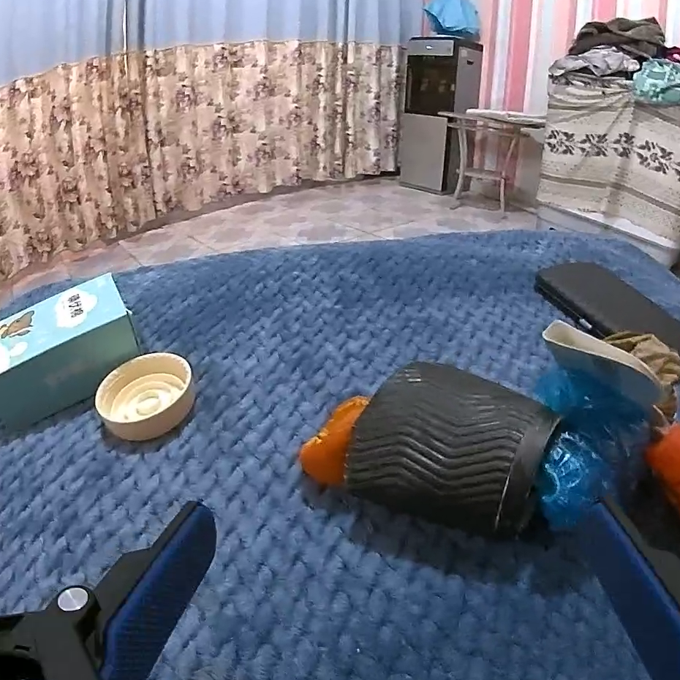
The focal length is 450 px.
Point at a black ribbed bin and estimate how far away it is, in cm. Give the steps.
Location: (442, 455)
Opposite edges: (357, 418), (538, 472)
Size in pixels = √((538 − 357)² + (472 − 418)²) = 189 px
Actual size ≈ 7.4 cm
Depth = focal length × actual size / size in pixels = 450 × 7.4 / 189 = 17.6 cm
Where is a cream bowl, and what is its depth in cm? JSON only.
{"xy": [145, 395], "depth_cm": 23.5}
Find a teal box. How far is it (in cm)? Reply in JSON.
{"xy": [58, 344], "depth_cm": 21.0}
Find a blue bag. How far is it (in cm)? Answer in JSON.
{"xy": [586, 426], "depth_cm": 17.2}
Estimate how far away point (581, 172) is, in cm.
184.0
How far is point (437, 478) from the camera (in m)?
0.163
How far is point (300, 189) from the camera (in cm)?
257.9
